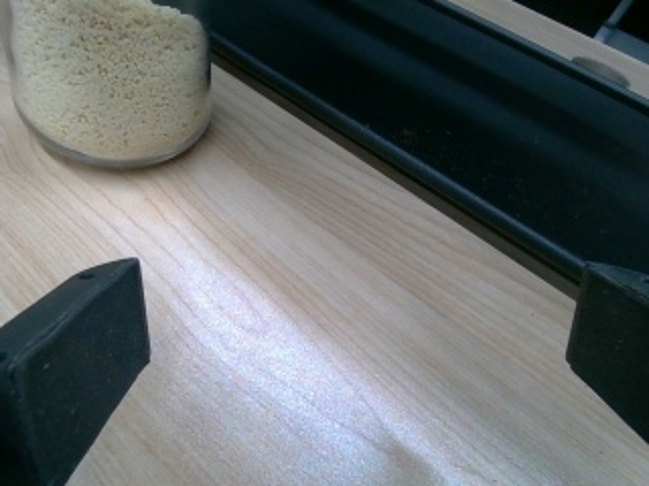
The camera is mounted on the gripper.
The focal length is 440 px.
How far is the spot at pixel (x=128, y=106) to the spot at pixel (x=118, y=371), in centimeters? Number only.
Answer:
8.0
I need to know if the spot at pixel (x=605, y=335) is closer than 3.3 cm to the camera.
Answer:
no
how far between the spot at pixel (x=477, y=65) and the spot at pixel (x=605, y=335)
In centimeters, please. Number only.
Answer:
19.3
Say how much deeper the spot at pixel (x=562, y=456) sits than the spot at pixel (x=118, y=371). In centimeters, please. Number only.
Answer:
4.3
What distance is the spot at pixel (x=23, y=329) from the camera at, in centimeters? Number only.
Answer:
5.6
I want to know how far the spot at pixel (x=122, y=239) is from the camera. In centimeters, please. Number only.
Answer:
12.3
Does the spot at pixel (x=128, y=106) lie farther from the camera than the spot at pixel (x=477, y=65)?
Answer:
no
